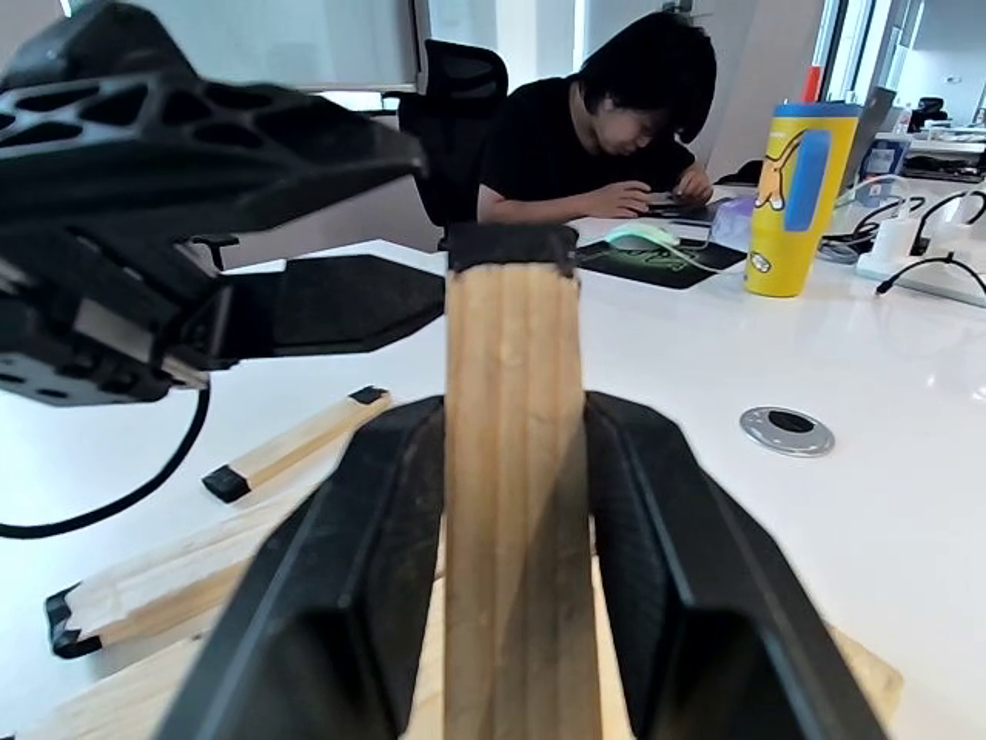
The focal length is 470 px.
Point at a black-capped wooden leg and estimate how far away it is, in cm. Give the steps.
Location: (519, 511)
Edge pixels: (446, 482), (586, 482)
Span in pixels = 586 - 446 = 140 px
Physical span: about 2.6 cm
Depth = focal length * physical span / span in pixels = 470 * 2.6 / 140 = 8.7 cm
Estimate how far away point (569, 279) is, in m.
0.10
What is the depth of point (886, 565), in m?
0.23
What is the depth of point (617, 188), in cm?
99.3
